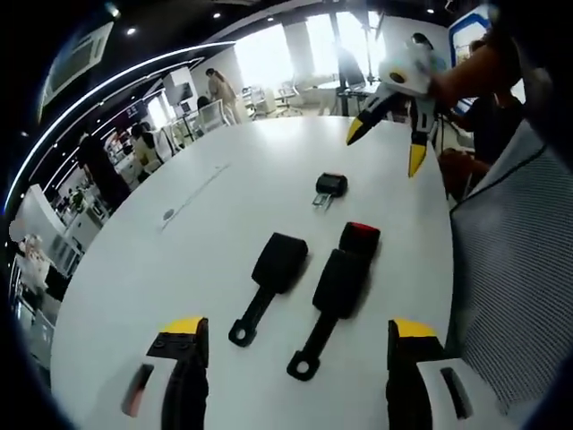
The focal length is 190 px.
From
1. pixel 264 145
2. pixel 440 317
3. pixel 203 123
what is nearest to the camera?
pixel 440 317

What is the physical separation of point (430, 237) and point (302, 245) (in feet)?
0.65

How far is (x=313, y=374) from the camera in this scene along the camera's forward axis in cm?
15.3

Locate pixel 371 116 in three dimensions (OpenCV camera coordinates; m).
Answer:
(0.118, -0.176, 0.241)

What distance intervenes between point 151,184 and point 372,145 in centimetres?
78.4

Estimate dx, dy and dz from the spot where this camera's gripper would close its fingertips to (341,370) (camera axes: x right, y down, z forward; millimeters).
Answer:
(44, 87, 37)

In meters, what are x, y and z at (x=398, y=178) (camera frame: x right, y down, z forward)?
(0.210, -0.103, 0.336)

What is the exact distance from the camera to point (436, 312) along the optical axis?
0.549 feet

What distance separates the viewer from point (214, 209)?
0.37 metres

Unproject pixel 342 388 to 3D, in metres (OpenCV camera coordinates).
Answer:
(0.048, 0.162, 0.139)

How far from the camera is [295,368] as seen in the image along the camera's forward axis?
6.28 inches

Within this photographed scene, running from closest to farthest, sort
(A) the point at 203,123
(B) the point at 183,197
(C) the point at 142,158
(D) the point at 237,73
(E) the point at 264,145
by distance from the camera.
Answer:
(B) the point at 183,197 < (E) the point at 264,145 < (C) the point at 142,158 < (A) the point at 203,123 < (D) the point at 237,73

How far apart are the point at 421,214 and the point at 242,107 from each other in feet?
11.81

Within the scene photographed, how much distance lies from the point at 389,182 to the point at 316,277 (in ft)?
0.79

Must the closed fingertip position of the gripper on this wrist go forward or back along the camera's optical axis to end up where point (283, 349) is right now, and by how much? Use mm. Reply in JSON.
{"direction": "forward", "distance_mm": 62}

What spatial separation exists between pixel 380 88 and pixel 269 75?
414.3 cm

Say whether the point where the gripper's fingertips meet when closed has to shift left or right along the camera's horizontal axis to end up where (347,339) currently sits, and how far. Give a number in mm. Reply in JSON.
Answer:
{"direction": "right", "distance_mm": 53}

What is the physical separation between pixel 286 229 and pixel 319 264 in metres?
0.08

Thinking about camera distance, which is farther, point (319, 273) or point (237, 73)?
point (237, 73)

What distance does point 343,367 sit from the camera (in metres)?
0.15

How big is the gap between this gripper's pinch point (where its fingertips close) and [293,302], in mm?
104

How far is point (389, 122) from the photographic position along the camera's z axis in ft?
1.89

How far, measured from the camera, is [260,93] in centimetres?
321.0

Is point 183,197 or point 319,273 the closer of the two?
point 319,273

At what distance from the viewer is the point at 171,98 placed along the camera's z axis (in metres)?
2.03

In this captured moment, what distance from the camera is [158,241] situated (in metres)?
0.33

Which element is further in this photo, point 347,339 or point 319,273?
point 319,273
